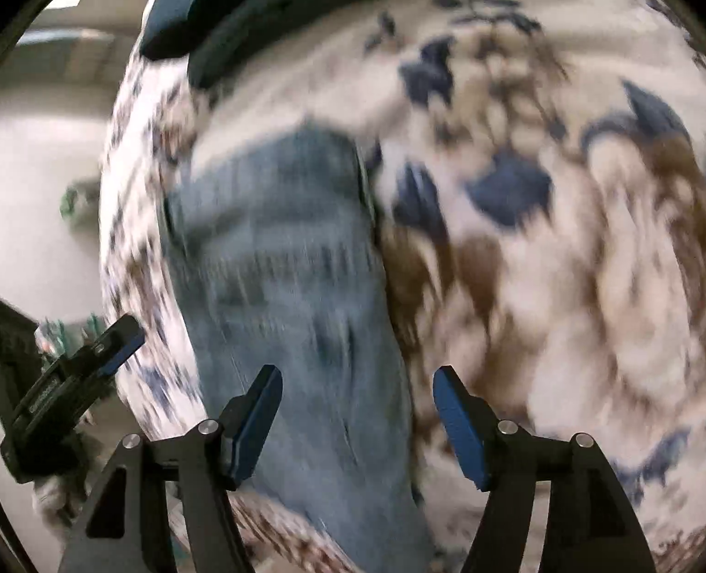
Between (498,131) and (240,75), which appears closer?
(498,131)

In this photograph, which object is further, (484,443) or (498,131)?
(498,131)

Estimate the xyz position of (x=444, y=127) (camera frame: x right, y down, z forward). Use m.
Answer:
(0.050, -0.088, 0.132)

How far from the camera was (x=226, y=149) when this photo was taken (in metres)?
0.214

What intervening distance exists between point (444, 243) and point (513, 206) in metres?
0.043

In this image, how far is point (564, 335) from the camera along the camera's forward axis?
115 mm

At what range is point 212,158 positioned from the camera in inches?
8.80

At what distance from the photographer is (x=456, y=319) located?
14.7 centimetres

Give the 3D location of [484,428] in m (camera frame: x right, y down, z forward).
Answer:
(0.037, 0.040, 0.067)

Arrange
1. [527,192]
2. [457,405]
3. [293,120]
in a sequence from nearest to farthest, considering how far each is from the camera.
[457,405], [527,192], [293,120]

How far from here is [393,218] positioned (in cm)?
15.7

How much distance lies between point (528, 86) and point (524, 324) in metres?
0.131

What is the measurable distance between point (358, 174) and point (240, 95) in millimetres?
157

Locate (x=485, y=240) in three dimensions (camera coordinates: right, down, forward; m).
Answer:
(0.067, -0.024, 0.132)

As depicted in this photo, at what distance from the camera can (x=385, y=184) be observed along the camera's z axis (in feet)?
0.510

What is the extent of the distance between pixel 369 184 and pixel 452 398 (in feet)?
0.410

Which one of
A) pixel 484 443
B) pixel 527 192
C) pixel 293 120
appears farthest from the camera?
pixel 293 120

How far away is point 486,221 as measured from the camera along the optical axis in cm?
13.0

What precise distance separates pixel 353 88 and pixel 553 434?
0.249 metres

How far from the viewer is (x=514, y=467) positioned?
48mm

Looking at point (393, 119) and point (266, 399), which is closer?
point (266, 399)

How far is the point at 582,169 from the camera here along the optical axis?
0.097 metres
